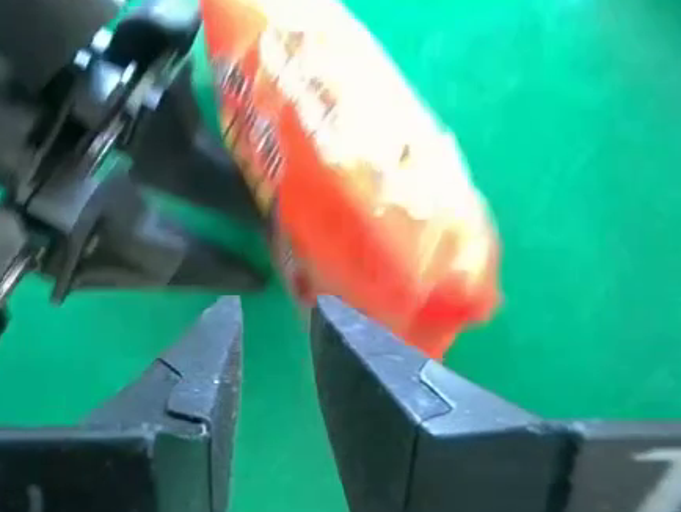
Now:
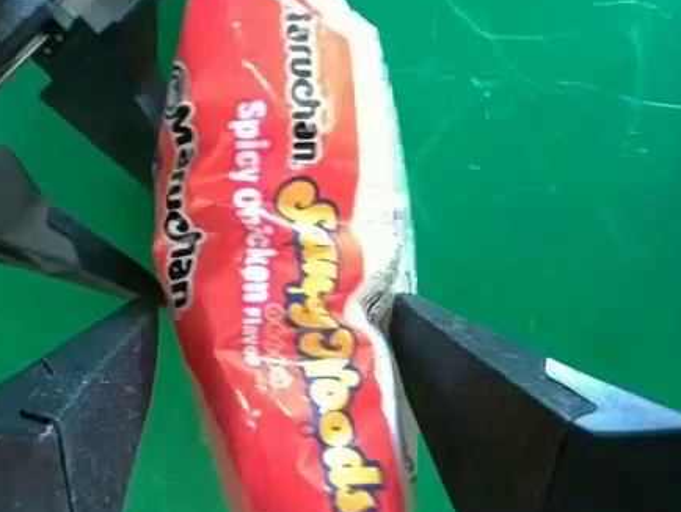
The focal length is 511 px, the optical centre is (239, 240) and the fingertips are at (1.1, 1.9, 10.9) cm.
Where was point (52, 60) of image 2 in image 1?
[131, 145]
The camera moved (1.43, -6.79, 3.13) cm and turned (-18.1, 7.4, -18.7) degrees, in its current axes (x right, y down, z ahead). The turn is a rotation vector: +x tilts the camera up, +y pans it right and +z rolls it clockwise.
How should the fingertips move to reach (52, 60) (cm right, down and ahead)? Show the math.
In image 1: (131, 145)
Lens distortion: small
Without the rotation = (131, 145) rotated by (18.1, -7.4, 18.7) degrees = (113, -92)
Disparity in y = -92 - 60 = -152 px
Pixels from centre = -92 - 240 = -332 px
Depth = (focal length * move down - pixels from centre * move ahead) / disparity = (511 * (-6.79) - (-332) * 3.13) / (-152) = (-3469.69 - (-1039.16)) / (-152) = -2430.53 / (-152) = 16.0 cm
Right of the camera = (x - centre x) * depth / focal length = (52 - 239) * 16.0 / 511 = -5.9 cm
Down from the camera = (y - centre y) * depth / focal length = (60 - 240) * 16.0 / 511 = -5.6 cm
Offset = (right, down, depth) - fingertips = (-5.9, -5.6, 16.0) - (1.1, 1.9, 10.9) = (-7.0, -7.5, 5.1) cm
Between the fingers? no
